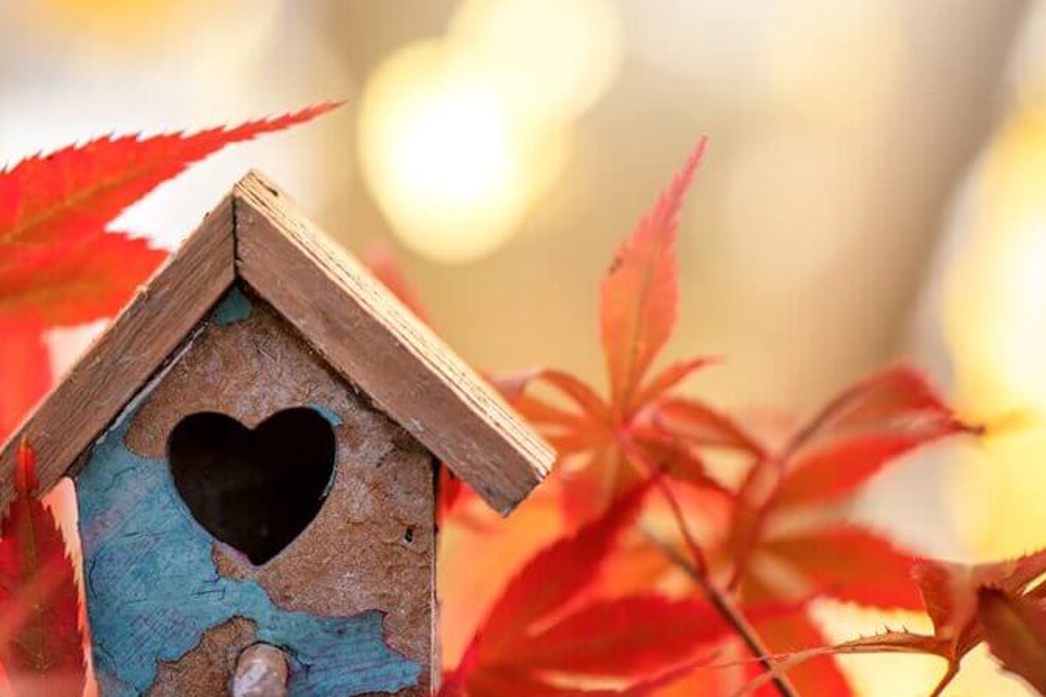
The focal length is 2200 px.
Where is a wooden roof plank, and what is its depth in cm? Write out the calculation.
Pixel: (382, 347)
Edges: (233, 199), (537, 486)
Span in pixels = √((537 − 233)² + (486 − 199)²) = 418 px
Actual span ≈ 4.8 cm
Distance = focal length × actual span / span in pixels = 2200 × 4.8 / 418 = 25.3 cm
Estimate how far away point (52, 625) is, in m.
0.239
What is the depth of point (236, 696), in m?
0.263
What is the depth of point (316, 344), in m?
0.254
